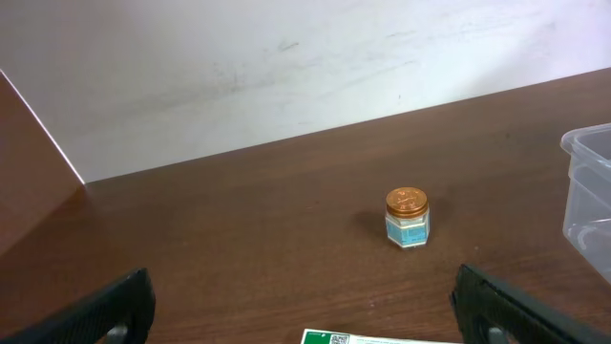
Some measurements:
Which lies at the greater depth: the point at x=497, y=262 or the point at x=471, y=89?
the point at x=471, y=89

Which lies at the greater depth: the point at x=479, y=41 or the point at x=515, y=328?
the point at x=479, y=41

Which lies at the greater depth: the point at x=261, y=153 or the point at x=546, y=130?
the point at x=261, y=153

